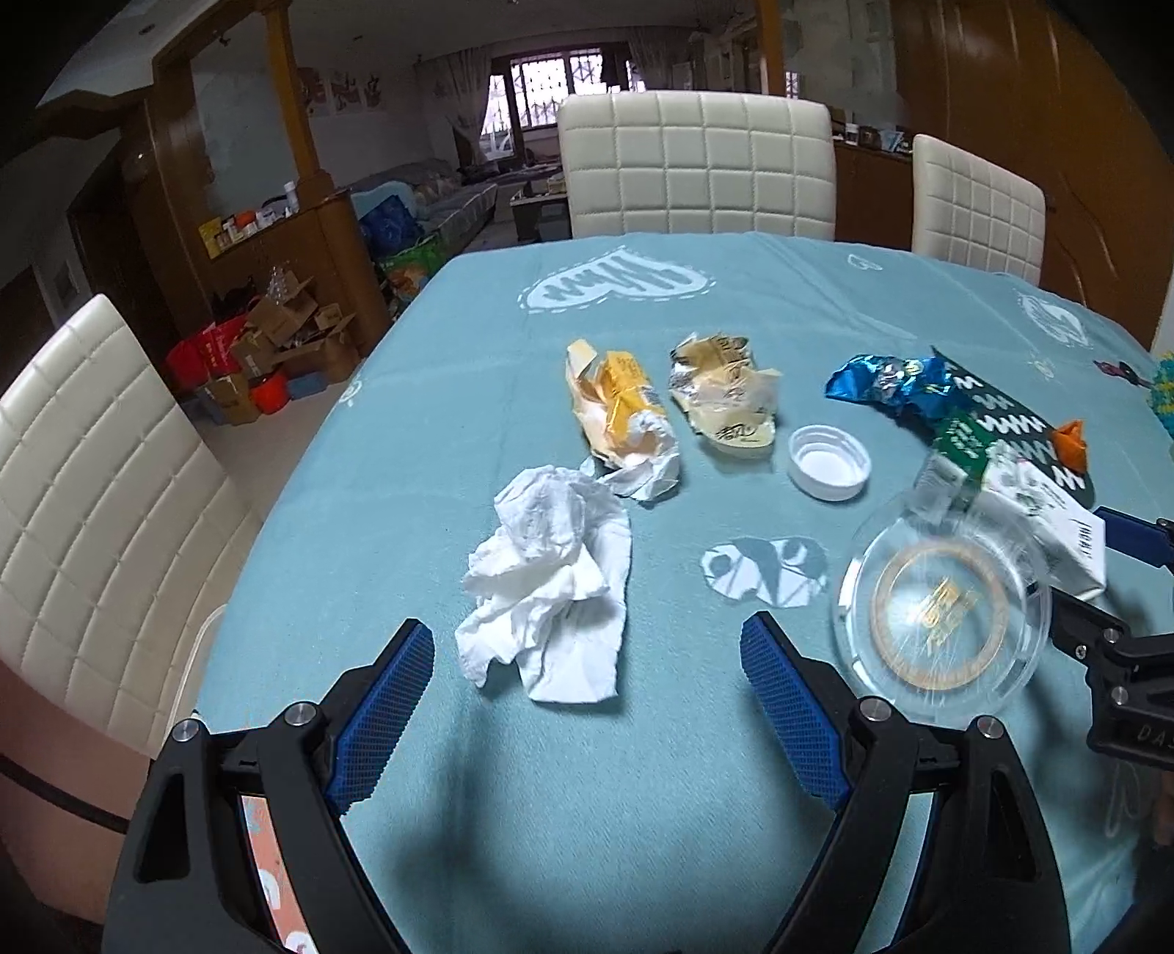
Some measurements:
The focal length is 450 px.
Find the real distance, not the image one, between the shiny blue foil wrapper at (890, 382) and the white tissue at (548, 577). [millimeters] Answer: About 206 millimetres.
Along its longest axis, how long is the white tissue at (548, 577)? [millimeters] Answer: About 79 millimetres.
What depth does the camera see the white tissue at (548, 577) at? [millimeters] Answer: About 144 millimetres.
